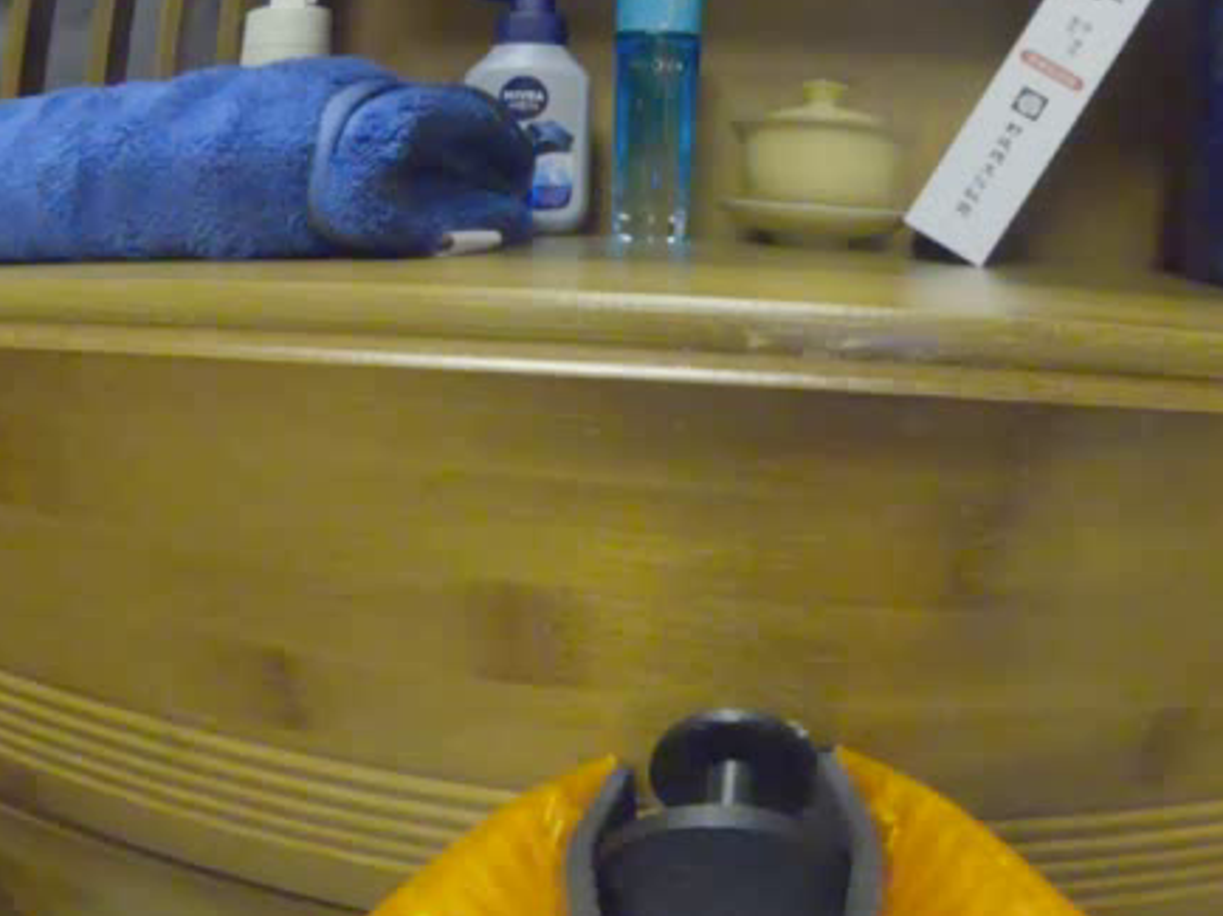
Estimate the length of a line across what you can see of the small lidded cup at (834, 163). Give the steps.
Physical span: about 6.4 cm
Opposite edges: (739, 163), (894, 163)
Apparent span = 894 - 739 = 155 px
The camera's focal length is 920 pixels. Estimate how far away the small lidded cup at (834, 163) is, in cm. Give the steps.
Depth = focal length * physical span / apparent span = 920 * 6.4 / 155 = 38.0 cm
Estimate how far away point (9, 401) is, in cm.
14.1
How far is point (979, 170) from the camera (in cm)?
30.0
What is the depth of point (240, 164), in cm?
19.1
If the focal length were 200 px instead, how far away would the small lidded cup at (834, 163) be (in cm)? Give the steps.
Depth = focal length * physical span / apparent span = 200 * 6.4 / 155 = 8.3 cm
